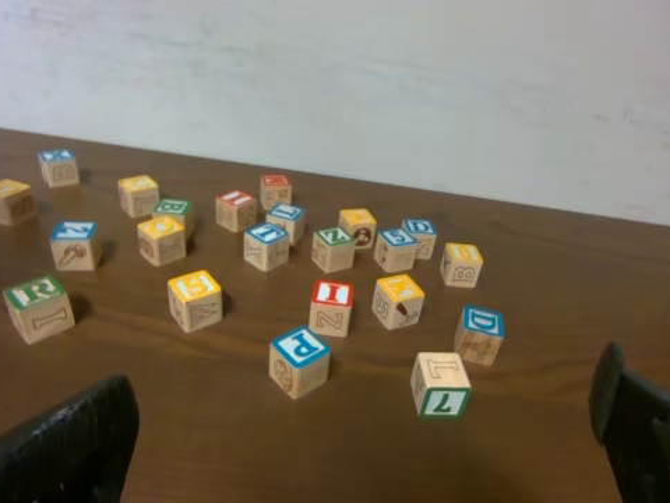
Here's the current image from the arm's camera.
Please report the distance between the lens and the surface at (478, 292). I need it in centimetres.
Approximately 42.5 centimetres
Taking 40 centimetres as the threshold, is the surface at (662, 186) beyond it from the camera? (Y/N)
Y
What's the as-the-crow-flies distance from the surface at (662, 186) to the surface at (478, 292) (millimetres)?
Approximately 372 millimetres
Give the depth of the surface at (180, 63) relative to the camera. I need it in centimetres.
Approximately 56.2 centimetres
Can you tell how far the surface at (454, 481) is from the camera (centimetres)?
Approximately 26.0 centimetres
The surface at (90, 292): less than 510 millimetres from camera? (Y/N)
Y
